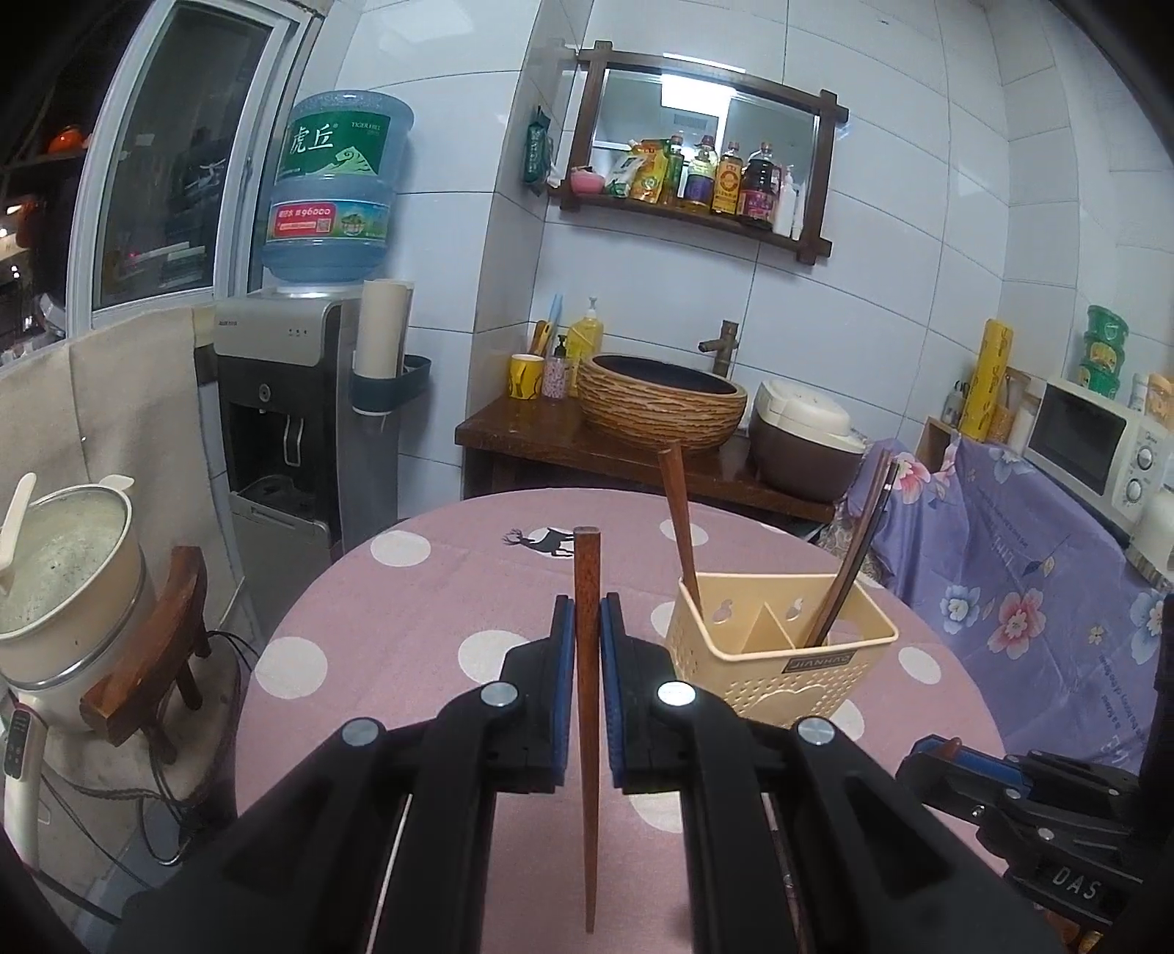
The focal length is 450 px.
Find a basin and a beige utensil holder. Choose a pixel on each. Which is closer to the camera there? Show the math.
Basin: at (650, 402), depth: about 83.2 cm
Beige utensil holder: at (764, 684), depth: about 21.8 cm
Comparison: 21.8 < 83.2
Closer to the camera: beige utensil holder
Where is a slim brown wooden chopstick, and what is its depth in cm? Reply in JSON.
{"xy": [593, 588], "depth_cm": 11.7}
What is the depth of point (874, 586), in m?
0.56
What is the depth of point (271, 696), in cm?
26.6
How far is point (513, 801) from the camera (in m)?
0.25
